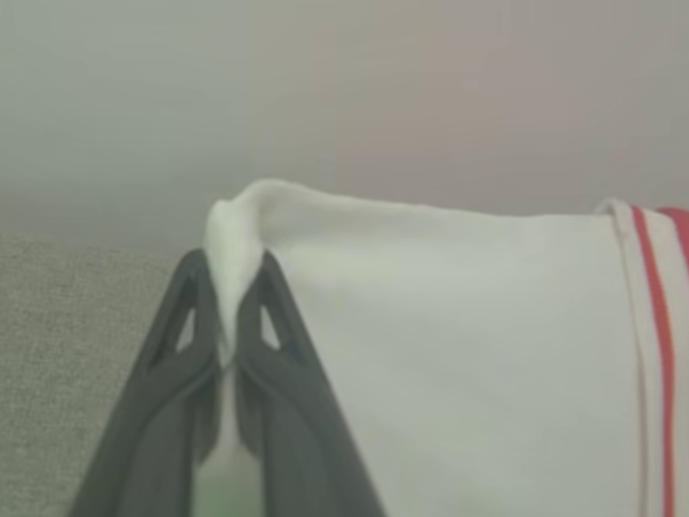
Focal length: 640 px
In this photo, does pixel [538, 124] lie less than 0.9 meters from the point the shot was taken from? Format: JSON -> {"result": true}
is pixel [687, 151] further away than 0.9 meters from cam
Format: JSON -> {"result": false}
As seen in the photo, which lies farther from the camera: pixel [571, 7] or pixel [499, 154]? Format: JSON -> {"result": "pixel [499, 154]"}
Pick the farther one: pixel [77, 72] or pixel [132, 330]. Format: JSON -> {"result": "pixel [77, 72]"}
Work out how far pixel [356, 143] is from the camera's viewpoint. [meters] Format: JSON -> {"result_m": 0.379}
